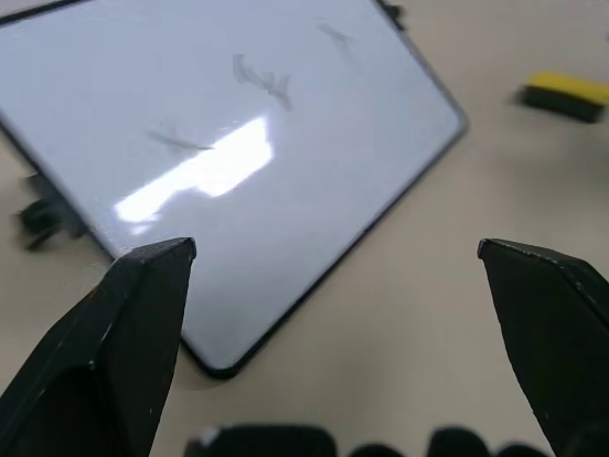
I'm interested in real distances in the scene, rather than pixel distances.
point x=564, y=127 ↔ point x=126, y=266 distance	380 millimeters
range to point x=120, y=227	205 millimeters
point x=135, y=425 depth from viewpoint	68 millimeters
camera-to-point x=215, y=86 distance	250 millimeters
